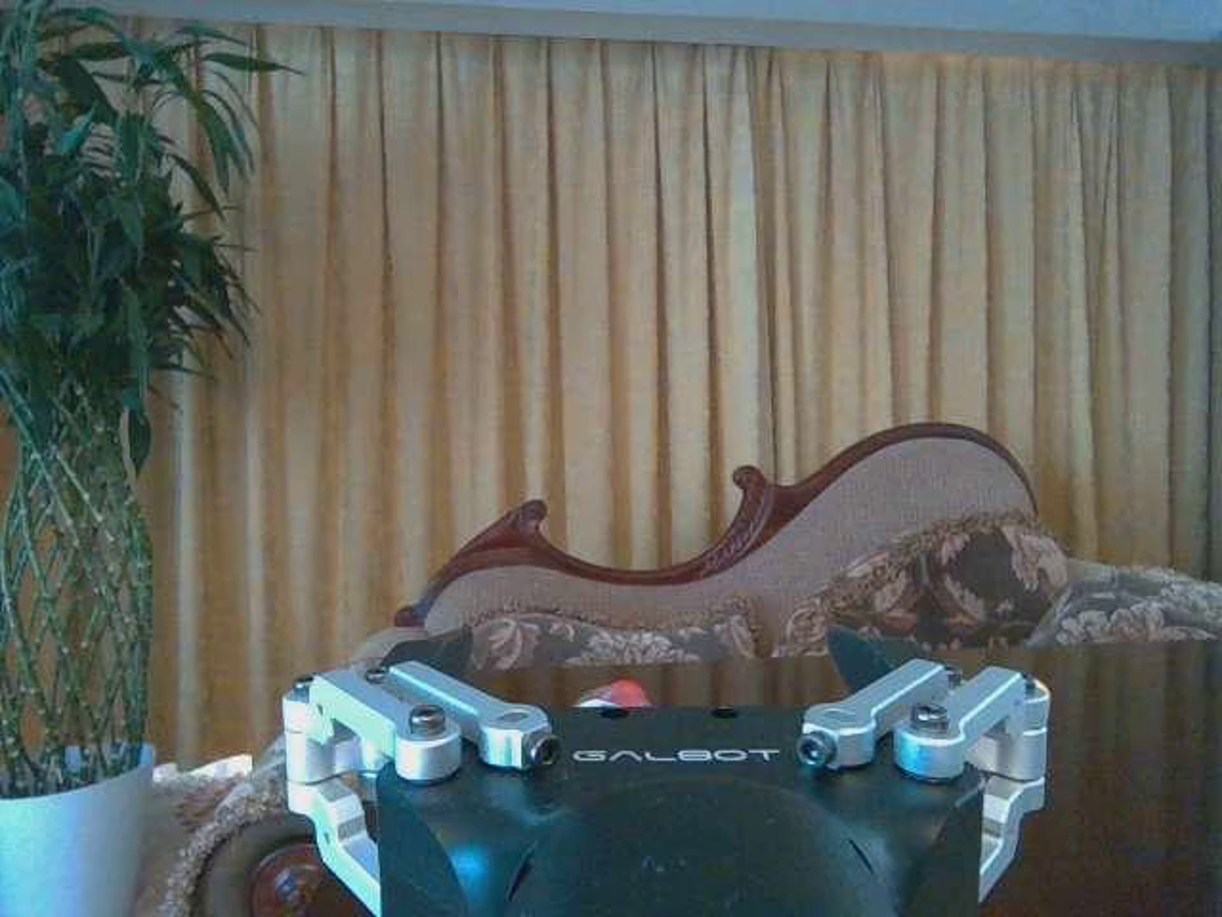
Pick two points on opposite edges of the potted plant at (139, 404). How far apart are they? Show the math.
True size ≈ 181.7 cm
Edges: (139, 39), (139, 856)
Size in pixels = 856 − 39 = 817 px
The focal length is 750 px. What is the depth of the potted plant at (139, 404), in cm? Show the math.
Depth = focal length × true size ÷ size in pixels = 750 × 181.7 ÷ 817 = 166.8 cm
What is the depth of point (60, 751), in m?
1.681
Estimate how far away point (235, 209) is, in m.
2.274
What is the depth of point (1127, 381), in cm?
266.6
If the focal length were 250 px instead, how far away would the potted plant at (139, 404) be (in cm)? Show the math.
Depth = focal length × true size ÷ size in pixels = 250 × 181.7 ÷ 817 = 55.6 cm
